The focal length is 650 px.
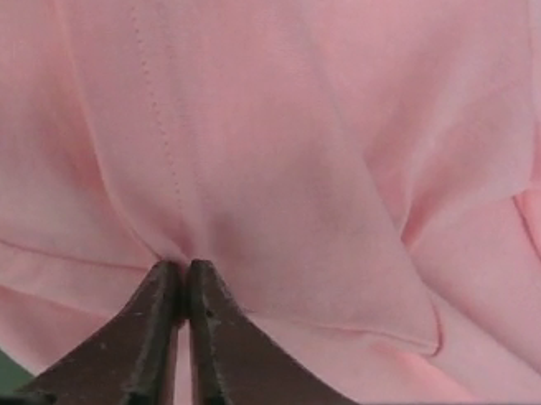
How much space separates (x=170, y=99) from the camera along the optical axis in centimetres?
14.2

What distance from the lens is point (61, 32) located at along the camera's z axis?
133mm

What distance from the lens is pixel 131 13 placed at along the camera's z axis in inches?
5.36

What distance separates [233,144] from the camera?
15.0cm

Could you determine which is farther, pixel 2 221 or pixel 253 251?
pixel 253 251

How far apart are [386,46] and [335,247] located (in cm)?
5.7

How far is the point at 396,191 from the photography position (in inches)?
6.99

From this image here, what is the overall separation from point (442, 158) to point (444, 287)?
4.0 cm

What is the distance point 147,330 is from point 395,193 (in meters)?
0.096

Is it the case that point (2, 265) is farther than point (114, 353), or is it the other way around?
point (2, 265)

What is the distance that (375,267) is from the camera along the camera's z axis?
0.163 metres

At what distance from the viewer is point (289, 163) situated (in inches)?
6.09

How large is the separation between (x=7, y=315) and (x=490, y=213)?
0.140m

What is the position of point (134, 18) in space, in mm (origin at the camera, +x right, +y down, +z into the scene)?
(-29, -40, 136)

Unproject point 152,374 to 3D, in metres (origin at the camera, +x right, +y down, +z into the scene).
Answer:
(-0.016, 0.023, 0.084)

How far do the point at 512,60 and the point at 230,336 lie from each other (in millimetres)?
132

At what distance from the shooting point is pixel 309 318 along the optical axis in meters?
0.162

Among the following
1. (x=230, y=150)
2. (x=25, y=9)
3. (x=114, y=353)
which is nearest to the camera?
(x=114, y=353)

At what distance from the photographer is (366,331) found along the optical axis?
168 mm

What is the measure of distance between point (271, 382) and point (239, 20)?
0.301 ft

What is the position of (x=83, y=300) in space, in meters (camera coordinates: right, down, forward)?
(-0.044, 0.023, 0.147)

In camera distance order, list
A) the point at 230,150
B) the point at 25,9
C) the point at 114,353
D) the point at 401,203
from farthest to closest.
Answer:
the point at 401,203
the point at 230,150
the point at 25,9
the point at 114,353
